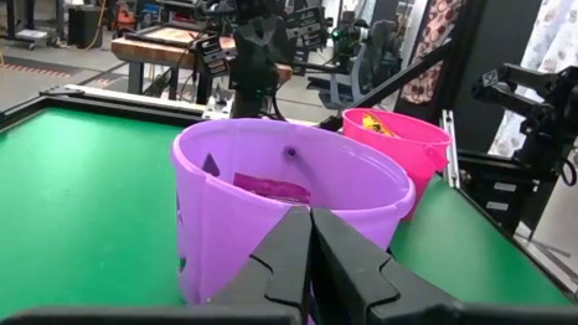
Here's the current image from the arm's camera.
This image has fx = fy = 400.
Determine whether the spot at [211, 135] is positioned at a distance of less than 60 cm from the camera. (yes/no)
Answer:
yes
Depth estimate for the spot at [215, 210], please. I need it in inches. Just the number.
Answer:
9.3
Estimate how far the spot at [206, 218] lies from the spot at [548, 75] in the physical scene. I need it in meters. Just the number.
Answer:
0.821
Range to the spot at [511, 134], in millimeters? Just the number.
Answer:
3318
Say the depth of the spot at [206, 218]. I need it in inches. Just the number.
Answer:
9.6
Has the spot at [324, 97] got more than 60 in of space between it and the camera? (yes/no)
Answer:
yes
